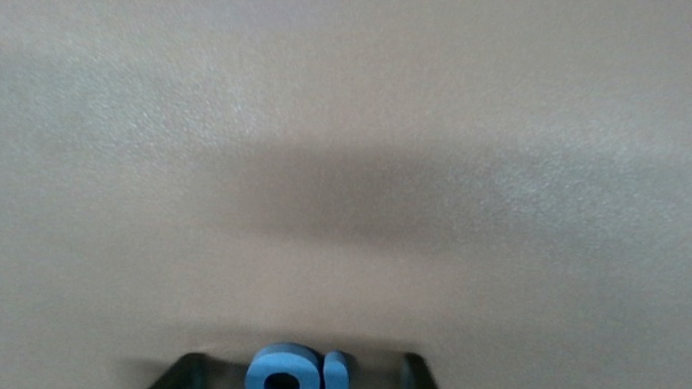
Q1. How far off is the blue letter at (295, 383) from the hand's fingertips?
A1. 17 millimeters

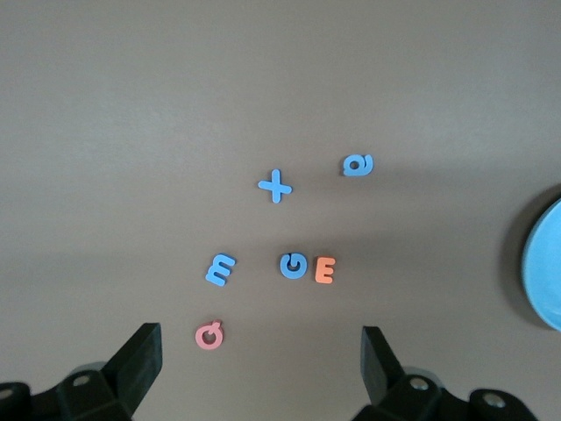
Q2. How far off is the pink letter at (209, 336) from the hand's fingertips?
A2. 284 millimeters

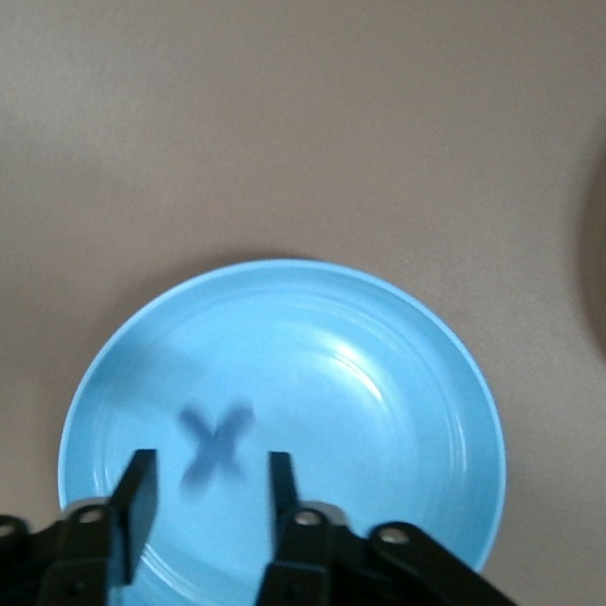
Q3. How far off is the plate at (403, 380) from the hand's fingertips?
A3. 112 millimeters

